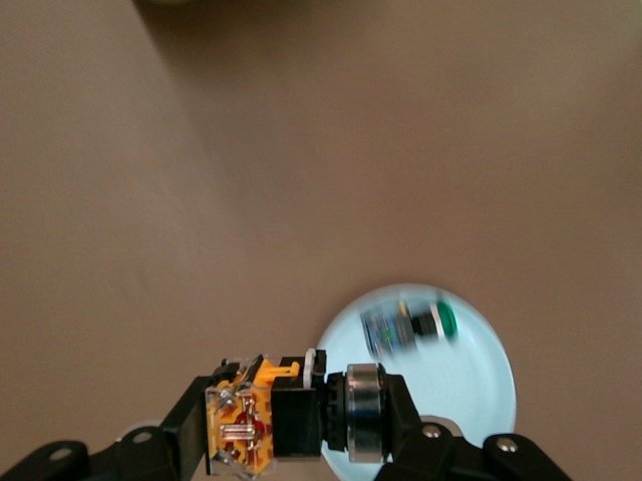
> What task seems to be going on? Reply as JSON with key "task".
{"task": "moving switch-like parts to or from a plate"}
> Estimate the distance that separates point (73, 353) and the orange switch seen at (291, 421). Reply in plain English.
Straight line: 294 millimeters.
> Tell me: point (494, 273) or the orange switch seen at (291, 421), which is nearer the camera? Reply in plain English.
The orange switch seen at (291, 421) is closer to the camera.
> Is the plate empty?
No, something is on it
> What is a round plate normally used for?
Serving or holding food
